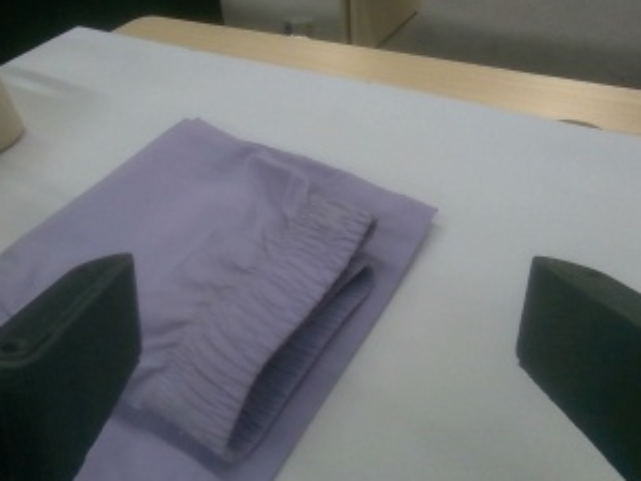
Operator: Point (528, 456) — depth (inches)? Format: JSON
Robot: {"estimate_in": 7.0}
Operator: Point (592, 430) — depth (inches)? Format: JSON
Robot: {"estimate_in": 3.2}
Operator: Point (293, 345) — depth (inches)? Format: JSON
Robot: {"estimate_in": 8.0}
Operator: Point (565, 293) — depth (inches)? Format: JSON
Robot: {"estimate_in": 3.4}
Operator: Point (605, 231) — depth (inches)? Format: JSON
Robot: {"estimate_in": 10.0}
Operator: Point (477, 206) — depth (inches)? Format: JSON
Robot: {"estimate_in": 10.8}
